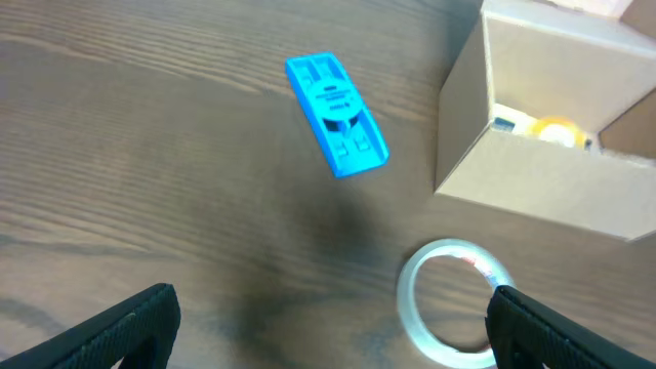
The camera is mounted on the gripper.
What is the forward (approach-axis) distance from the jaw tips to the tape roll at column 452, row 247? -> About 5.9 in, forward only.
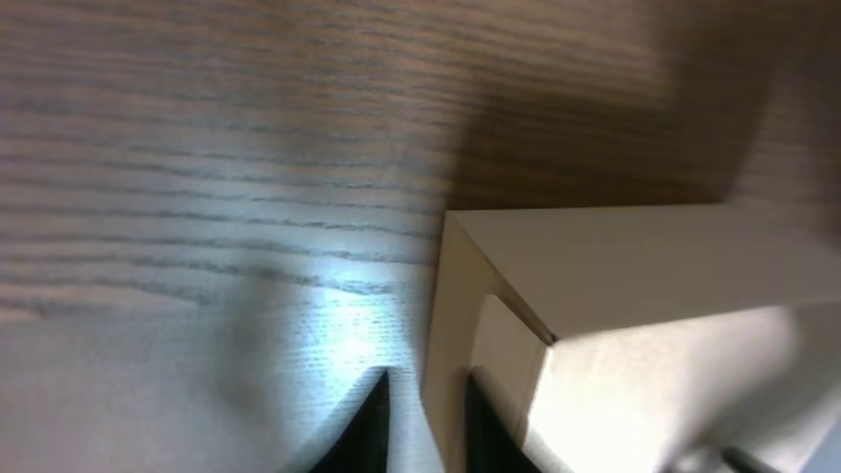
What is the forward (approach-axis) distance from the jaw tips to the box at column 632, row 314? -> About 1.7 in, forward only.
